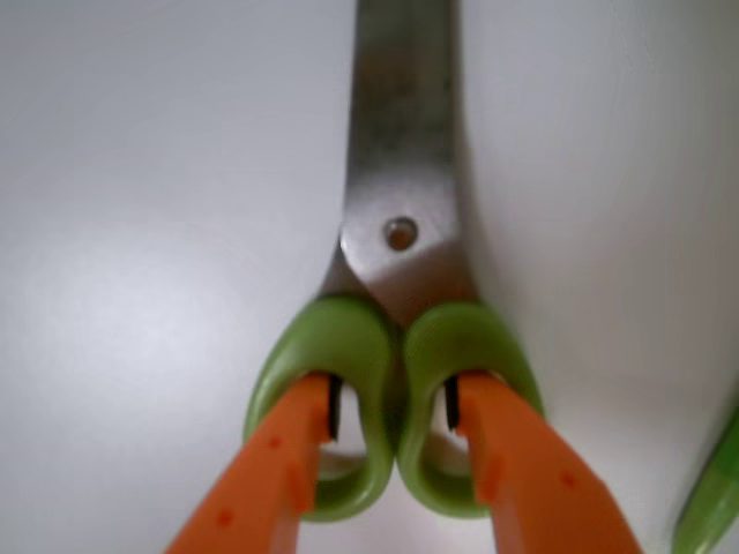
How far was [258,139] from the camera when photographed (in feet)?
0.17

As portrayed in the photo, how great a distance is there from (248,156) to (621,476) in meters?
0.09

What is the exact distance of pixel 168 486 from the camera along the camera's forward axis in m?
0.07

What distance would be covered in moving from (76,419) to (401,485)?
0.06m

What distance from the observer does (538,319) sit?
63 millimetres

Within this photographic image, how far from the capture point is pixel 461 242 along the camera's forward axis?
0.06m

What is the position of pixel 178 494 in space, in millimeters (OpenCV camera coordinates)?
(-39, 40, 75)

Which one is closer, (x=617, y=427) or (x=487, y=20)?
(x=487, y=20)

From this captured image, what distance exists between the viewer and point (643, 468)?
7.5 cm

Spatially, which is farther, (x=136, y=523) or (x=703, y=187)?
(x=136, y=523)

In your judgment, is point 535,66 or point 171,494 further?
point 171,494

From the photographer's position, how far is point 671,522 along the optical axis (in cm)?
8.0

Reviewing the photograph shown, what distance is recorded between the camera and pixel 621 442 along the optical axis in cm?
7.3

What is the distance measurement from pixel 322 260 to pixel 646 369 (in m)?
0.06

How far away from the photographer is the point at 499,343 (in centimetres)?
6.4

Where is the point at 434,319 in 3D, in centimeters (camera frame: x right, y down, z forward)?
(0.8, 0.6, 6.4)

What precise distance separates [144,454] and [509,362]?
67mm

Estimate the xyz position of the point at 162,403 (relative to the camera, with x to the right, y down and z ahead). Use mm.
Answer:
(-38, 20, 67)

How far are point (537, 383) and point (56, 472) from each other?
90mm

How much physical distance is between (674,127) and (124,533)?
119 millimetres

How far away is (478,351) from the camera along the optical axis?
6.5 centimetres
